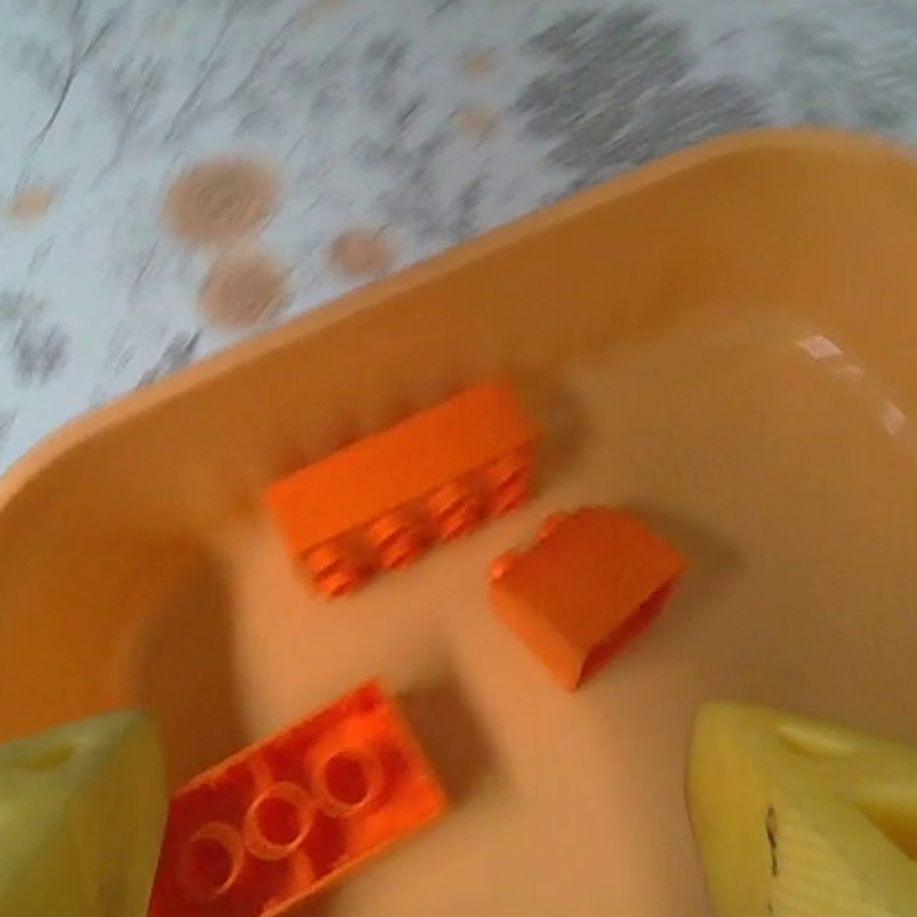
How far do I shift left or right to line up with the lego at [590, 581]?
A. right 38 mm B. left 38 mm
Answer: A. right 38 mm
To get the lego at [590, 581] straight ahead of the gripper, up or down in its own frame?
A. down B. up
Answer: A. down
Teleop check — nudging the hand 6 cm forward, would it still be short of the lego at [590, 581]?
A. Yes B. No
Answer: A. Yes
